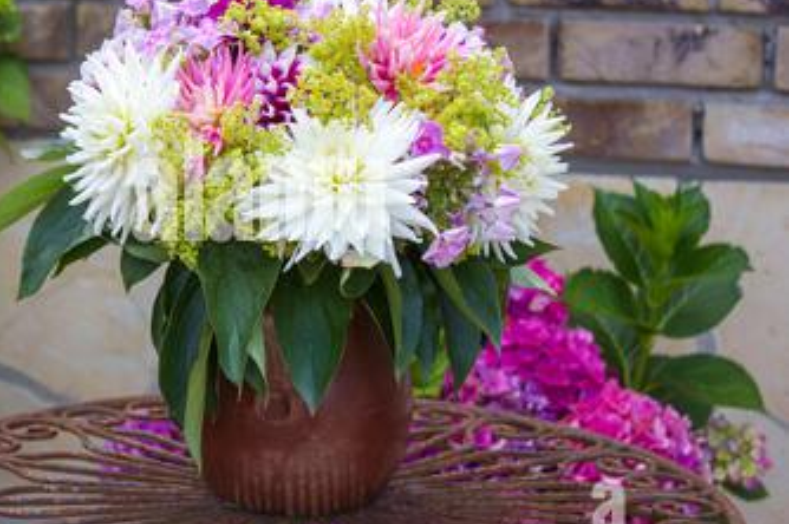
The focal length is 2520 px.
> Along the viewing direction, how far away is the bouquet of flowers at x=298, y=175? A rough figure will do.
About 1.6 meters
> Along the viewing direction, how far away is the white dahlia at x=119, y=135? A rough figure will do.
About 1.7 meters
> At what distance from the camera does the ornate table top at x=409, y=518 appear? A rough figure will do.
About 1.8 meters
> Depth reading at the brown ceramic vase at x=305, y=440? A rough figure will do.
About 1.7 meters
> In three-dimensional space, how far apart are the ornate table top at x=409, y=518 and the white dahlia at x=119, y=135? A rough figure will do.
About 0.4 meters
> What's the range from the camera to the point at x=133, y=199? A rough figure will do.
About 1.7 meters
> Need depth of the point at x=452, y=95 from the camera. A rough figure will do.
About 1.7 meters
